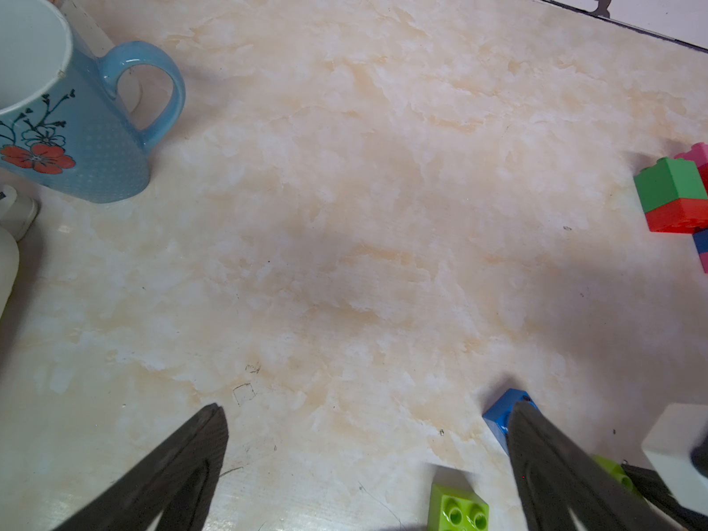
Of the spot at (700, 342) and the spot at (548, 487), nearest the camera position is the spot at (548, 487).
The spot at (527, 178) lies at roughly 282 mm from the camera.
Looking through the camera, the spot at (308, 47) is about 294 mm away.
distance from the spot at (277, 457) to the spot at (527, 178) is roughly 306 mm
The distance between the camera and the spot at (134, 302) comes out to 218 mm.
